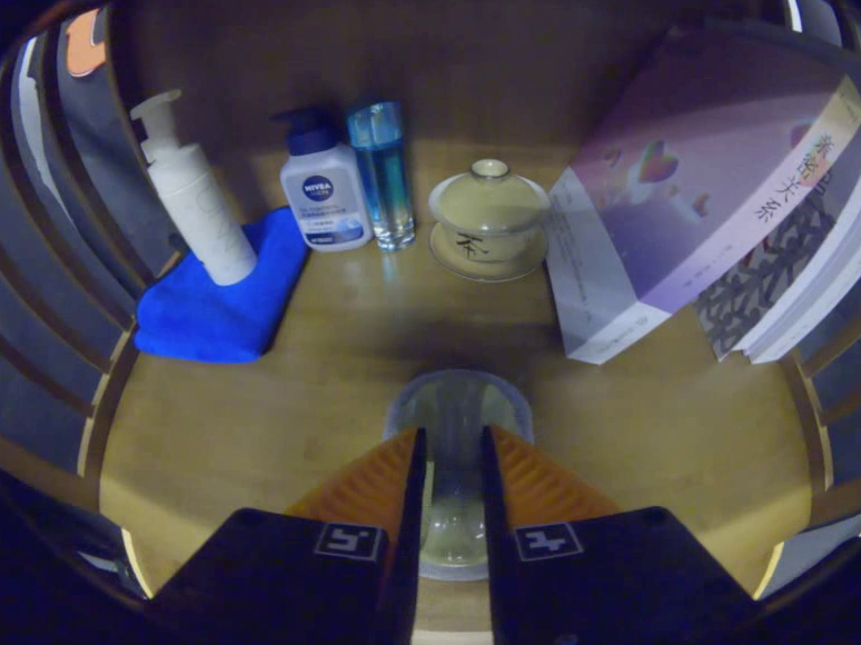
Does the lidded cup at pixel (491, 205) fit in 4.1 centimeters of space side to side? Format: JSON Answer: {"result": false}
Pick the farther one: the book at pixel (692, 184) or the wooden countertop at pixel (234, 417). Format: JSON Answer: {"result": "wooden countertop"}
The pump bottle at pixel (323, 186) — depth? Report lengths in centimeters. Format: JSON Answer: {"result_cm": 23}
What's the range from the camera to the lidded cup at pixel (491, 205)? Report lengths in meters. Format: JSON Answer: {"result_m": 0.22}
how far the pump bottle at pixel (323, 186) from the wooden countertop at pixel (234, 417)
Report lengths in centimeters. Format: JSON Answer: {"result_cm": 19}
